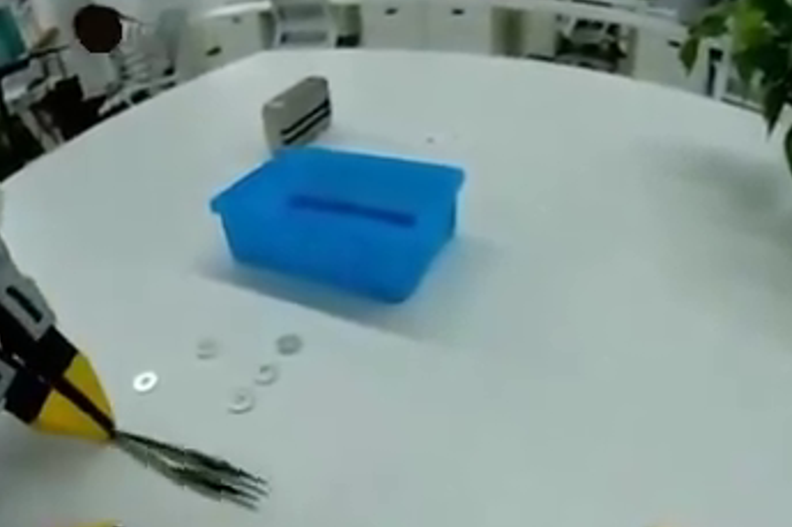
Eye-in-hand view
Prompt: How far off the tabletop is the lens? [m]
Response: 0.212 m

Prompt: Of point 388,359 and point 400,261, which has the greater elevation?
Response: point 400,261

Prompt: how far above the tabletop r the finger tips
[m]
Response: 0.084 m

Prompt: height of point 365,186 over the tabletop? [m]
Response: 0.025 m

